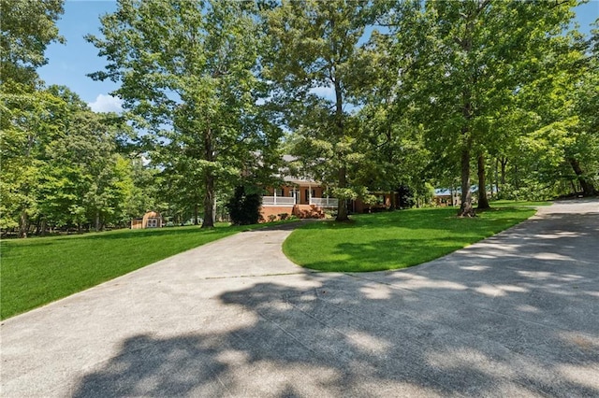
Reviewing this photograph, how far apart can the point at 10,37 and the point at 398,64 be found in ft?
57.0

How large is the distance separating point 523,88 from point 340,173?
10221 millimetres

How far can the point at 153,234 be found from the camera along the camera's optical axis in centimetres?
1692

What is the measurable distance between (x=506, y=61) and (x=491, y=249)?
9.37 m

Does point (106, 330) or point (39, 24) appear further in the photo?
point (39, 24)

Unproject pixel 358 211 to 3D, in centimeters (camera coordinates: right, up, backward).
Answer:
(595, -126, -2834)

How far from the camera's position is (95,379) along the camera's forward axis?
2512mm

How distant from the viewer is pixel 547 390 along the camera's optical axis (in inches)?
78.8

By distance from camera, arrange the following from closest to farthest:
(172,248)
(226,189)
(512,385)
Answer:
(512,385), (172,248), (226,189)

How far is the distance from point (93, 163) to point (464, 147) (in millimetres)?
35171

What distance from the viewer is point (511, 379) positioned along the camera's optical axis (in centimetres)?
215

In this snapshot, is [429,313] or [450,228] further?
[450,228]

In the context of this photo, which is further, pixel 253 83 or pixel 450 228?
pixel 253 83

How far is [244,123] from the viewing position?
59.8 ft

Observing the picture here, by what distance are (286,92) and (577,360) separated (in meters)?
14.8

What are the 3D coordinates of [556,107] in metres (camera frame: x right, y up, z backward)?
(16.73, 5.94, -18.45)

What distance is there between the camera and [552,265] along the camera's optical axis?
5.18 meters

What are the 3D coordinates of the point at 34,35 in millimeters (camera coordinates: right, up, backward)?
(-11941, 7350, -12750)

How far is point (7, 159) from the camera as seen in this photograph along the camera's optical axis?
11789 mm

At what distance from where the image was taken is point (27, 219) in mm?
31953

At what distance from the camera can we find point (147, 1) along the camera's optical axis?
17406mm

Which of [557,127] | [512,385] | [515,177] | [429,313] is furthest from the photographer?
[515,177]

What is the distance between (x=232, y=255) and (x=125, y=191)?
30.5 meters
